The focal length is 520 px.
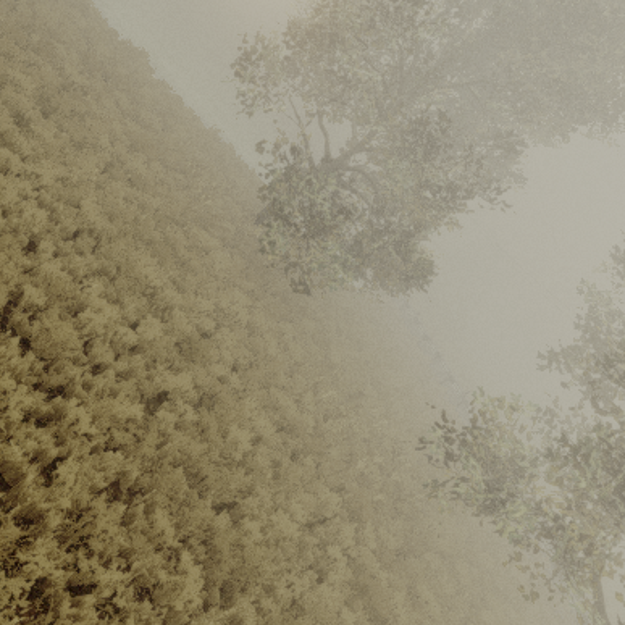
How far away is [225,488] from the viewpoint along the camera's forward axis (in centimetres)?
883

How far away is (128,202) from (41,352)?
5787 mm

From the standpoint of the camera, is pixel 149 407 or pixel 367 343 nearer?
pixel 149 407

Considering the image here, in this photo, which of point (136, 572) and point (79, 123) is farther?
point (79, 123)

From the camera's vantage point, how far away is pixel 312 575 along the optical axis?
9656 millimetres

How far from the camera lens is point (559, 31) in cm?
1430

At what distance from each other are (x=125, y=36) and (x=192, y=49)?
2412 cm

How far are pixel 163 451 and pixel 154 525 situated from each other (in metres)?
1.35

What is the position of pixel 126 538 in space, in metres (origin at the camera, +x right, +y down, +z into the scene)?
(-2.24, 2.63, 6.58)

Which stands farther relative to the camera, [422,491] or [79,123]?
[422,491]

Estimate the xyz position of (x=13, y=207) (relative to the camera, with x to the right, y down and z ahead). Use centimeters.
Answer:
(-487, -172, 802)

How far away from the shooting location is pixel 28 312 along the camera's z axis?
24.9 ft

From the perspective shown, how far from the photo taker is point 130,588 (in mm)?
6438

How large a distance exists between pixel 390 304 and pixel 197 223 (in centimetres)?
2464

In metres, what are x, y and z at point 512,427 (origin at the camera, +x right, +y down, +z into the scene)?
(4.75, 2.61, 13.19)

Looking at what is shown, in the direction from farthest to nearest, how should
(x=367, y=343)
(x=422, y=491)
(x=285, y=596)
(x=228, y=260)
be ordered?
(x=367, y=343), (x=422, y=491), (x=228, y=260), (x=285, y=596)

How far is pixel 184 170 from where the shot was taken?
16807 mm

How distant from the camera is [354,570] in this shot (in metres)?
10.9

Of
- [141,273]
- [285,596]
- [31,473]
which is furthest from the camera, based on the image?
[141,273]

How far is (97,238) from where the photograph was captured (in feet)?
33.6

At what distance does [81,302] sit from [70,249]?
3.89 ft

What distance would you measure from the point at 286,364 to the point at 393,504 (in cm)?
451

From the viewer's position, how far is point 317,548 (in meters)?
10.3
